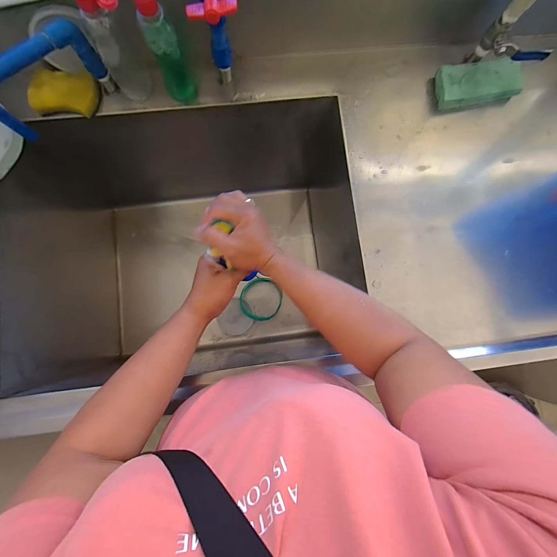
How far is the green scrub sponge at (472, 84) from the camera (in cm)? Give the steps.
Edge pixels: (433, 90), (523, 78)
Physical size: about 16.5 cm
Apparent size = sqrt((523 - 433)^2 + (90 - 78)^2) = 91 px
Focal length: about 280 px
Depth = focal length * physical size / apparent size = 280 * 16.5 / 91 = 50.8 cm
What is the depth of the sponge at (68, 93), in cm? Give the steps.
Edge pixels: (26, 91), (101, 94)
Physical size: about 12.6 cm
Apparent size = sqrt((101 - 26)^2 + (94 - 91)^2) = 75 px
Depth = focal length * physical size / apparent size = 280 * 12.6 / 75 = 47.0 cm
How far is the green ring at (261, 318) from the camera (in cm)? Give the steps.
Edge pixels: (257, 275), (257, 321)
Physical size: about 13.7 cm
Apparent size = 321 - 275 = 46 px
Depth = focal length * physical size / apparent size = 280 * 13.7 / 46 = 83.4 cm
